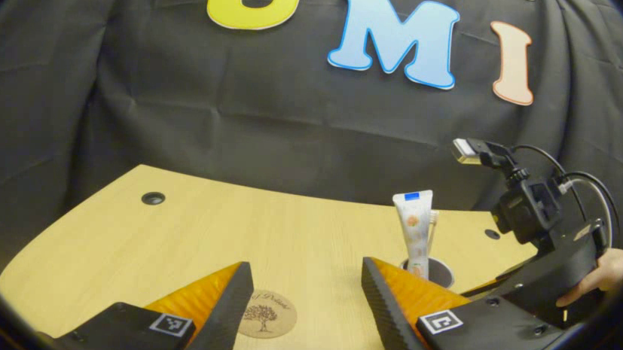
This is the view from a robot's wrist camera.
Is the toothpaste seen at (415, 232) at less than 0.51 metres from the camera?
yes
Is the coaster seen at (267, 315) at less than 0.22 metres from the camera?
no
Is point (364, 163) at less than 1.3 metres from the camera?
yes
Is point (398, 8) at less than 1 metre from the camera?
yes
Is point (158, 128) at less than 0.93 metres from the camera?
yes
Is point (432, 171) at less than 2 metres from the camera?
yes
